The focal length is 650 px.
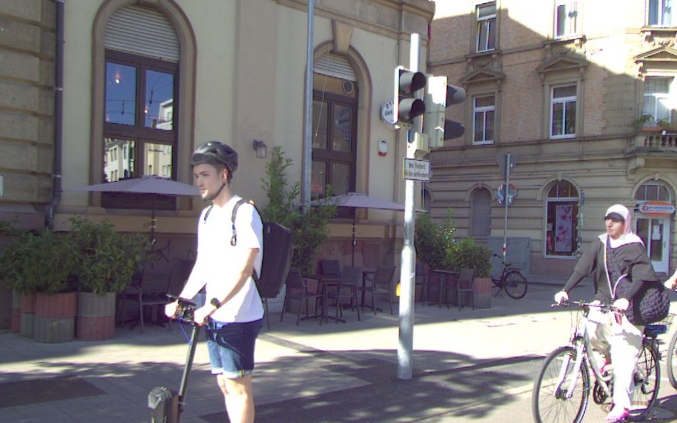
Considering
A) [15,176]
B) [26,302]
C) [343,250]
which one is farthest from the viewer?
[343,250]

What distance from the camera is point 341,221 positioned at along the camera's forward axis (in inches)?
513

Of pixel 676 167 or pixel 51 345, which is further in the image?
pixel 676 167

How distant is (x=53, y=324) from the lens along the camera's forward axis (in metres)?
8.04

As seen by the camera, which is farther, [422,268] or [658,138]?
[658,138]

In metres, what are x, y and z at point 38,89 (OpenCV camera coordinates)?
(-4.33, -1.69, 9.44)

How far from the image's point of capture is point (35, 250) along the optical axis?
26.0 ft

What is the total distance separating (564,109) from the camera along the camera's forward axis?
2668cm

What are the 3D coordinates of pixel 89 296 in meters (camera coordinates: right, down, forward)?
(-3.18, 1.05, 8.25)

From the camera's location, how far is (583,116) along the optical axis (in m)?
25.7

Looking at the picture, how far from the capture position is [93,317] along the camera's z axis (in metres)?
8.25

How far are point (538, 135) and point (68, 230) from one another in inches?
841

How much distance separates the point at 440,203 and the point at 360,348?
71.9 ft

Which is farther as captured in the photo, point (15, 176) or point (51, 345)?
point (15, 176)

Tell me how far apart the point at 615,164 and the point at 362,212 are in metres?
15.0

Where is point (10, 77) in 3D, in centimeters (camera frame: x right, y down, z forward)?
(-458, -179, 914)

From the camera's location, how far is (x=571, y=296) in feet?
17.6

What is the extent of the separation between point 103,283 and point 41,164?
7.64 ft

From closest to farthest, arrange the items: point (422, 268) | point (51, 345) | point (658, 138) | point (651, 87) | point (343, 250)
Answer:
point (51, 345) → point (343, 250) → point (422, 268) → point (658, 138) → point (651, 87)

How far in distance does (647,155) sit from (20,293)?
21.9 m

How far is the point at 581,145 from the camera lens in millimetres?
26381

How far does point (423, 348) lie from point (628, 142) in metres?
19.4

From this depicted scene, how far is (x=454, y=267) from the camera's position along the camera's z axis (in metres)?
14.0
